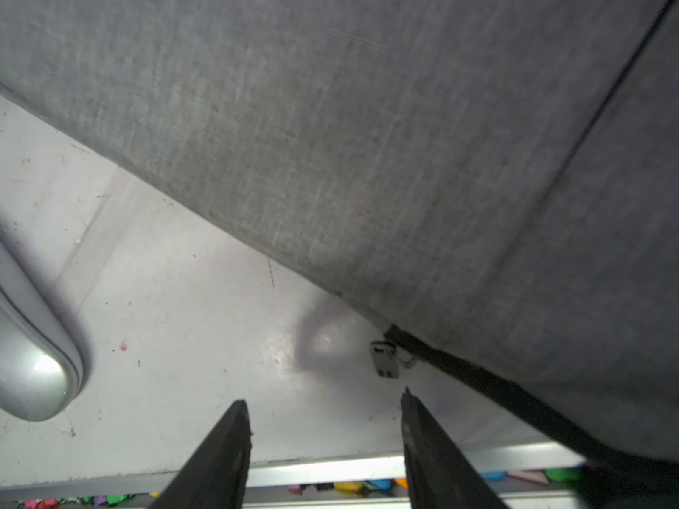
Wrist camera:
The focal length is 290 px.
The scene depth at the surface at column 217, row 484 is 2.6 inches.
Between the surface at column 470, row 181 and the surface at column 266, row 278, the more distant from the lens is the surface at column 266, row 278.
The surface at column 309, row 50 sits 3.3 inches from the camera.
From where the picture was taken, the surface at column 647, row 453 is about 3.6 inches away.
Looking at the surface at column 136, row 423 and the surface at column 24, row 70, the camera sits closer to the surface at column 24, row 70.
The distance of the surface at column 647, row 453 from the surface at column 309, row 50 is about 6.0 inches.
